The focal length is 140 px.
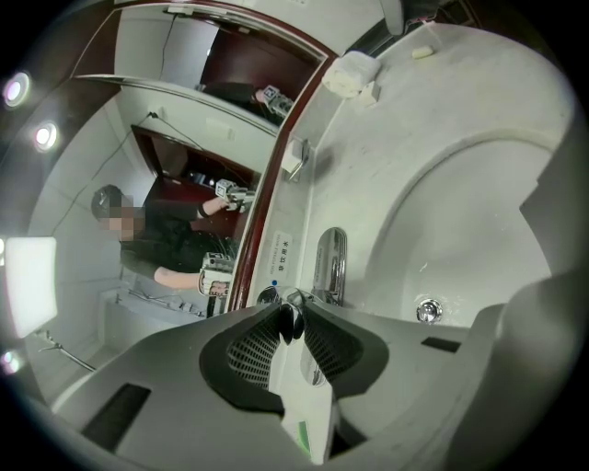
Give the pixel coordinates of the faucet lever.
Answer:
(293,296)

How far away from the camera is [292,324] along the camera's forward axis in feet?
0.32

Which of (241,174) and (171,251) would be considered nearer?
(171,251)

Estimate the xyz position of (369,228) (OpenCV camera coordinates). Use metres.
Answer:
(0.114, -0.006, 0.188)

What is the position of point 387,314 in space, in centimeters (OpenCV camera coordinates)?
(11.1, 9.4, 12.8)

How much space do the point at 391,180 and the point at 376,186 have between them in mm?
25

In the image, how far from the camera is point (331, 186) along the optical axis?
0.30 metres

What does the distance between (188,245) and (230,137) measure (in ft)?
2.25

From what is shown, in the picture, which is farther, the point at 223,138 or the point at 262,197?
the point at 223,138

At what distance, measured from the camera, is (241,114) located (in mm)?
555

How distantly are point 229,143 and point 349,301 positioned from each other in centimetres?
97.8

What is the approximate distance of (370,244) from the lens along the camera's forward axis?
17.9 cm

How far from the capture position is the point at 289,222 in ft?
1.01

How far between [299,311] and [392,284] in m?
0.12

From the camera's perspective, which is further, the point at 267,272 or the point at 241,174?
the point at 241,174

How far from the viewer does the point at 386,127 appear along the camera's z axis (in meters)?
0.19

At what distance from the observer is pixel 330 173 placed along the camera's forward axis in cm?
31.3

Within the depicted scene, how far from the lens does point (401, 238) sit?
0.14 m
